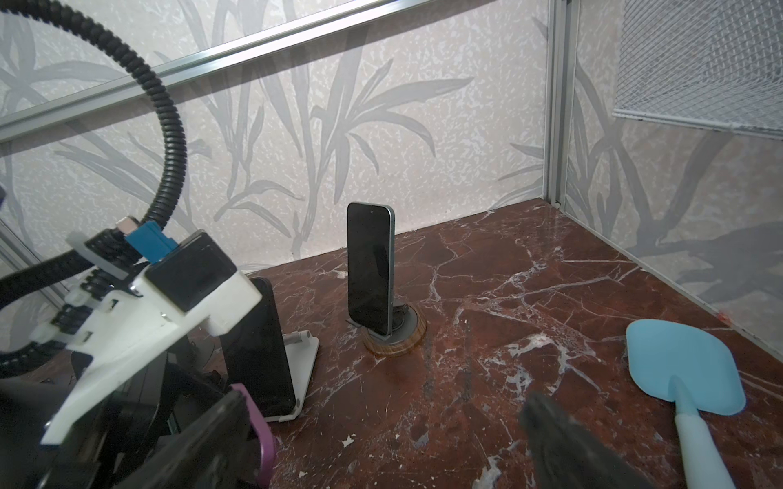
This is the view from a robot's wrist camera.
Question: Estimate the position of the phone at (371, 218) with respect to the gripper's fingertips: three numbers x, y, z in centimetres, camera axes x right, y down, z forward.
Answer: (-1.1, -8.0, 21.8)

